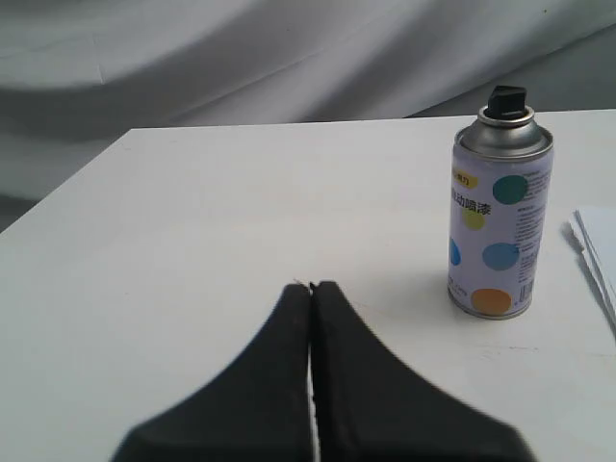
Input: Compute the depth of the can located at (500, 226) in camera coordinates. Roughly is fine. Answer in a sentence.
Output: The camera sees the can located at (500, 226) at a depth of 300 millimeters.
Input: Measure the can located at (500, 226) for me, longest side. Roughly is fine. Answer in a sentence.
Output: A ruler laid along the can located at (500, 226) would read about 164 millimeters.
